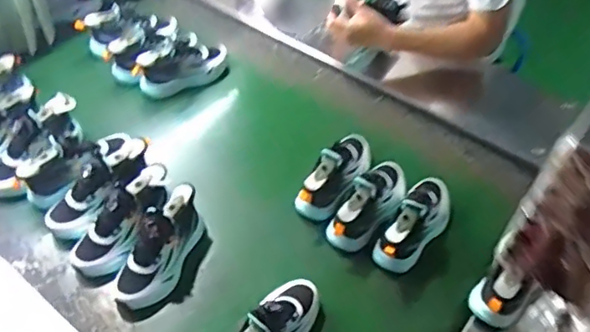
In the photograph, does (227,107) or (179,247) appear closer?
(179,247)

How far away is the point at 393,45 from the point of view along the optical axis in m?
1.16

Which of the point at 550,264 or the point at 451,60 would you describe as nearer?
the point at 550,264

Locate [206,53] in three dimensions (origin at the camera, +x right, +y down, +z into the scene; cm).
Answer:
(-20.2, -25.7, 123.1)

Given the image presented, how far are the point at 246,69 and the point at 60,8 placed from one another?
51.4 centimetres

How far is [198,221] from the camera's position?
963 mm

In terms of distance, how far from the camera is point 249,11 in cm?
145.2

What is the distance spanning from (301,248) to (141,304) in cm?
29.0

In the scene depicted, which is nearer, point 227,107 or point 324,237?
point 324,237

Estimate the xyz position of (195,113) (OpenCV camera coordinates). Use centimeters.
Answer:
(-22.8, -12.1, 124.0)

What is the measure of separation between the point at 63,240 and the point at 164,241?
206 millimetres

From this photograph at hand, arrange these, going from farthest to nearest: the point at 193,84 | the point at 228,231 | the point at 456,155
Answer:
the point at 193,84, the point at 456,155, the point at 228,231

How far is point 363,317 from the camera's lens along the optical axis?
2.980ft

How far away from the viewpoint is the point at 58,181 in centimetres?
97.9

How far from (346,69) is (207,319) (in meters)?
0.68

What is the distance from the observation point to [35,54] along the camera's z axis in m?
1.26

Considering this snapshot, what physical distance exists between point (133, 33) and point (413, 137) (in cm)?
65.4

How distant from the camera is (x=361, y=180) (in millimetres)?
927

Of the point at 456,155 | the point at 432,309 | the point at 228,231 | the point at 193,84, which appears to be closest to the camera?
the point at 432,309

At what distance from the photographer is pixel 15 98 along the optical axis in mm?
1060

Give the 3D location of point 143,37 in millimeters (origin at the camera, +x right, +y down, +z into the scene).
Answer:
(-335, -285, 1197)

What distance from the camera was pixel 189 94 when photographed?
4.030 ft

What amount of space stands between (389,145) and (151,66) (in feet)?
1.76
